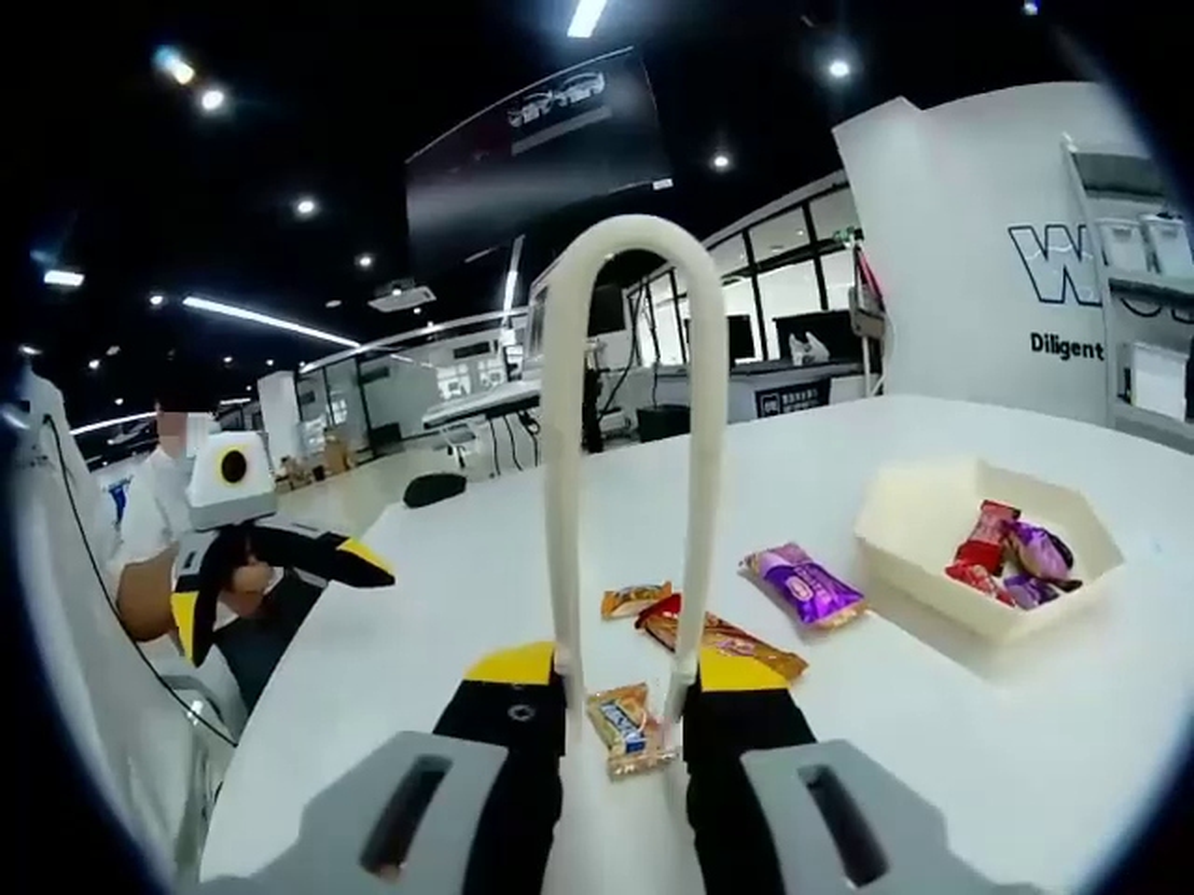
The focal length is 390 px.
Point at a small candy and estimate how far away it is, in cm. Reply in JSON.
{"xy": [620, 605], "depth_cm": 21.7}
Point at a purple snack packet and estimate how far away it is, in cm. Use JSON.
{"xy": [823, 601], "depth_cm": 17.1}
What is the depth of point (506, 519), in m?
0.40
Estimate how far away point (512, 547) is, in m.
0.33
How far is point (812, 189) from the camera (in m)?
2.56
